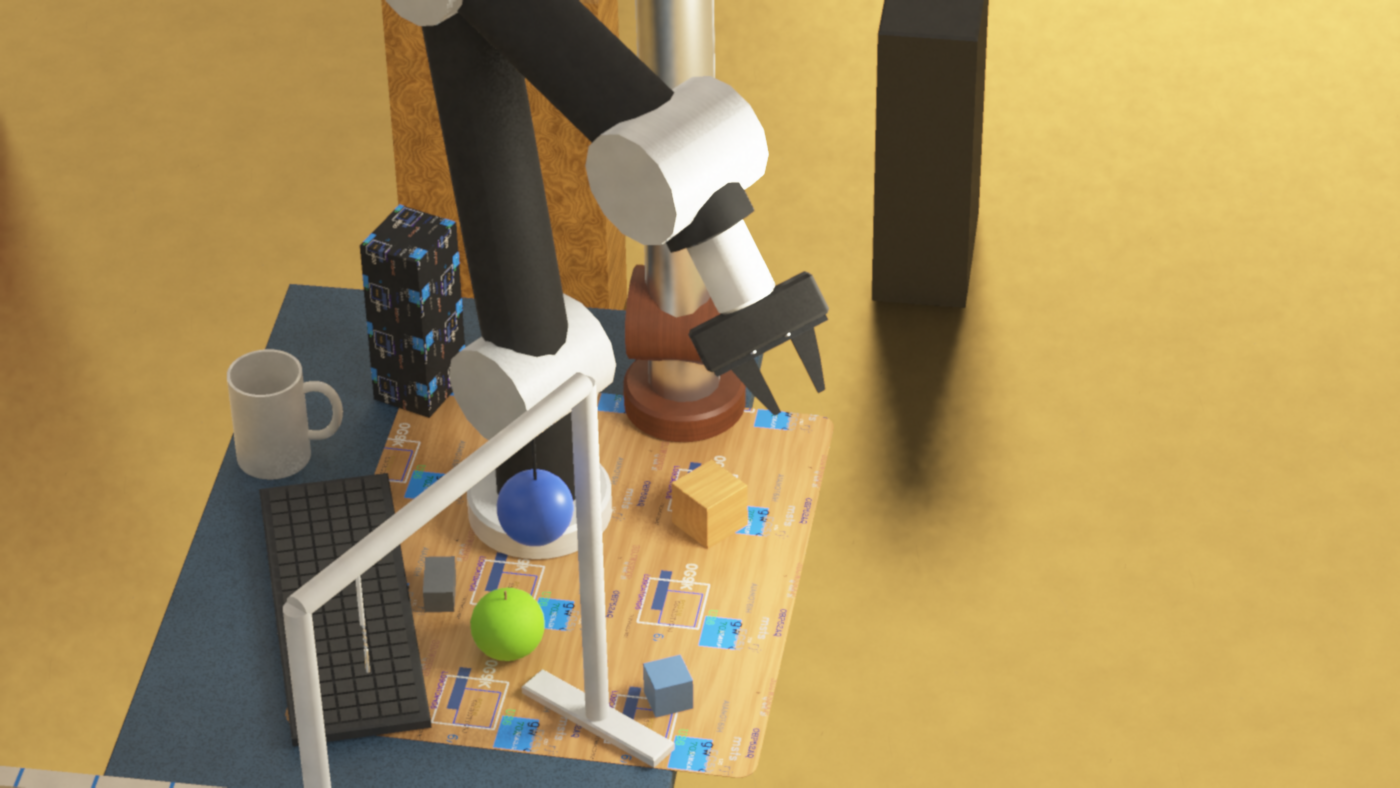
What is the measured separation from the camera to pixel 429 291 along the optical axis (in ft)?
11.71

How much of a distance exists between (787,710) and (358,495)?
3.406 ft

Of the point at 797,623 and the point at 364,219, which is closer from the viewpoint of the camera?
the point at 797,623

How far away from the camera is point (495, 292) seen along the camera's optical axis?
3.33 meters

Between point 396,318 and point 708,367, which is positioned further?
point 396,318

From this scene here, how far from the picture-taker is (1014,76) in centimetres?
549.2

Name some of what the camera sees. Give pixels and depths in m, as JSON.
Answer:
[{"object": "mug", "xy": [274, 413], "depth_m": 3.534}, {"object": "box", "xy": [412, 308], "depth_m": 3.570}]

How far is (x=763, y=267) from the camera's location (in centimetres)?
312.3

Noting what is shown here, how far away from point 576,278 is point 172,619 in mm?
1540

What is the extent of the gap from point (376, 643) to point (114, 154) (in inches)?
84.84

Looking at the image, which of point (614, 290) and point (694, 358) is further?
point (614, 290)

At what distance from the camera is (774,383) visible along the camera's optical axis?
492.3 centimetres

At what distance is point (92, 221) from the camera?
5.23 metres

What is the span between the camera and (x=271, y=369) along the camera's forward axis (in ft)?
11.77

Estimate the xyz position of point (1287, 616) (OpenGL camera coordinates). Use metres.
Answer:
(0.753, -0.285, -4.548)

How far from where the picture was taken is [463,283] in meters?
4.92

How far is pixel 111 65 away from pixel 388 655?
2396mm

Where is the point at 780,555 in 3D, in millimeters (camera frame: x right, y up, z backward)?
(79, -159, -3488)
